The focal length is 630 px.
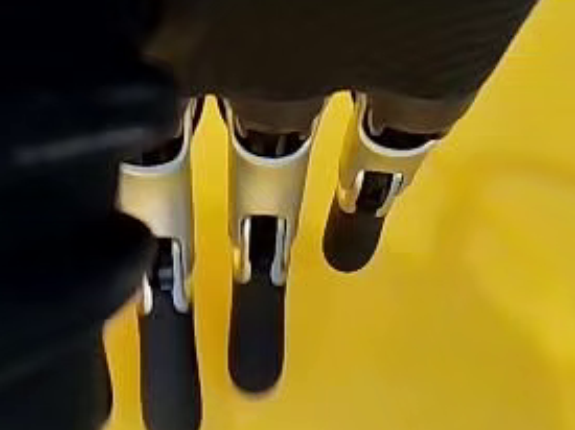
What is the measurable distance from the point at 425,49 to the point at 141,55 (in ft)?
0.124

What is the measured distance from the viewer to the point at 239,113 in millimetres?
113

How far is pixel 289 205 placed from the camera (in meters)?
0.138

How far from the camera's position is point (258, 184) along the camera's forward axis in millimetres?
132

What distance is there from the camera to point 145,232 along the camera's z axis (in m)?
0.065

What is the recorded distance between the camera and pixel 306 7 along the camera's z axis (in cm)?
7.1

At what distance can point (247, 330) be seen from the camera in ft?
0.512

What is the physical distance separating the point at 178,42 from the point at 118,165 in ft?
0.051

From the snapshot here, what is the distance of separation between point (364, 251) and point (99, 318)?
0.107 meters

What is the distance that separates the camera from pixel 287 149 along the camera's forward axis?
12.5cm

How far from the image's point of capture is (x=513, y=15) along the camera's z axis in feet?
0.273

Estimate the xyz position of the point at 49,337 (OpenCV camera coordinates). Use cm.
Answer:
(-2.1, 1.1, 5.3)

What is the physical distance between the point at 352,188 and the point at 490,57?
5.3 centimetres

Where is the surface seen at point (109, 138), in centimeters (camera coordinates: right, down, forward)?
(-1.6, -0.7, 5.7)

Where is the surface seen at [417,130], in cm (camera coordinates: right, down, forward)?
(2.2, -1.4, 11.5)

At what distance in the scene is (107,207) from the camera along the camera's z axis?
0.061m
